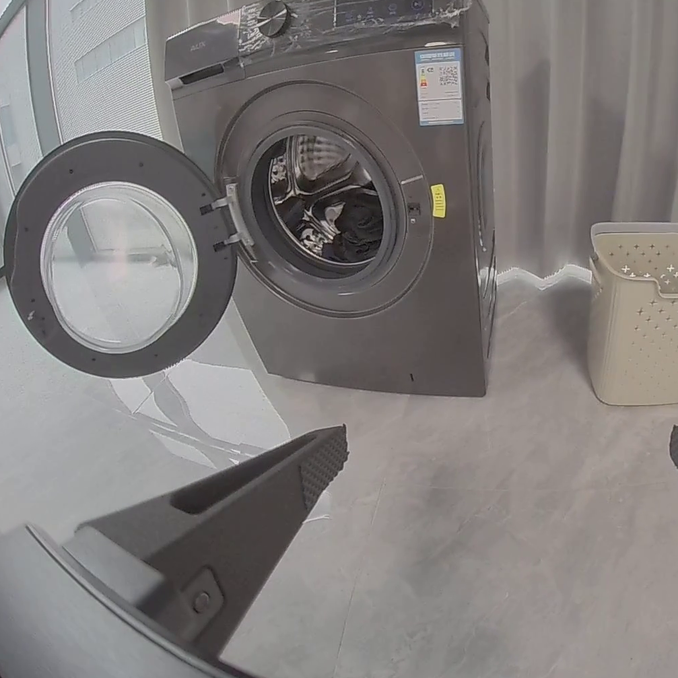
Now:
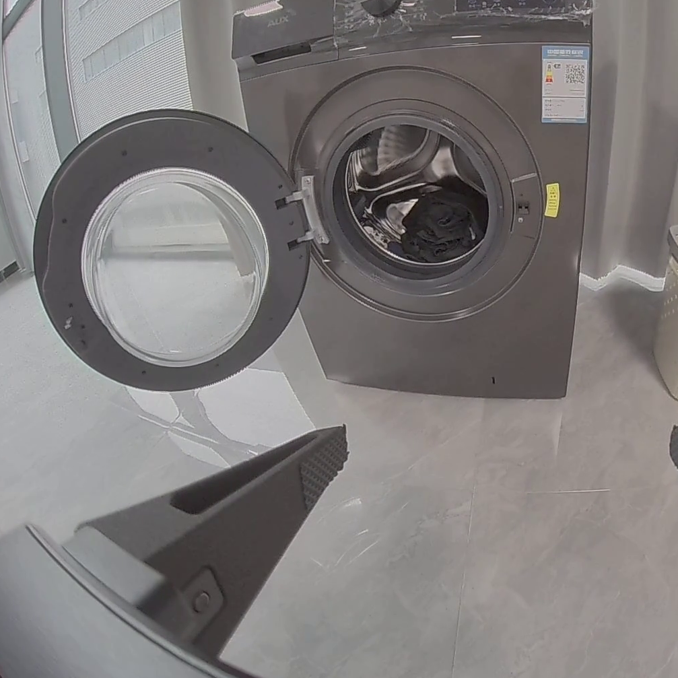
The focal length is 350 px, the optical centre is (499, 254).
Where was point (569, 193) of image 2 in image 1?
[453, 194]
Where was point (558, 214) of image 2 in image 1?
[445, 215]
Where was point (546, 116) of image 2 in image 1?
[423, 119]
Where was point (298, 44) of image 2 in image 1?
[214, 65]
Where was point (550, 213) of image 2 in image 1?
[438, 214]
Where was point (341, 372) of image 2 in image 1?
[280, 367]
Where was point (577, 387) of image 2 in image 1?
[501, 386]
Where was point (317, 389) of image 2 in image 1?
[260, 382]
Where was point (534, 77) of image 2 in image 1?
[409, 82]
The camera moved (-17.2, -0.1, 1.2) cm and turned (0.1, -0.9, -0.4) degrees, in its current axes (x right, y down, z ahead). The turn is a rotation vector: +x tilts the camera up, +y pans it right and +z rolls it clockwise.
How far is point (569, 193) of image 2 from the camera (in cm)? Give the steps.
Same point in image 1: (453, 194)
Lens distortion: small
With the camera's turn undone = (453, 194) rotated by (-0.1, 0.9, 0.4) degrees = (459, 194)
Parallax in x = 459 - 569 = -110 px
Pixels from centre = 459 - 499 = -40 px
Depth = (focal length * move right - pixels from centre * move ahead) / parallax = (350 * (-17.2) - (-40) * 1.2) / (-110) = (-6020 - (-48)) / (-110) = -5972 / (-110) = 54.3 cm
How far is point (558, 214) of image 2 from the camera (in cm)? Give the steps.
Same point in image 1: (445, 215)
Lens distortion: small
With the camera's turn undone = (445, 215) rotated by (-0.1, 0.9, 0.4) degrees = (451, 215)
Parallax in x = 451 - 558 = -107 px
Pixels from centre = 451 - 499 = -48 px
Depth = (focal length * move right - pixels from centre * move ahead) / parallax = (350 * (-17.2) - (-48) * 1.2) / (-107) = (-6020 - (-57.6)) / (-107) = -5962.4 / (-107) = 55.7 cm
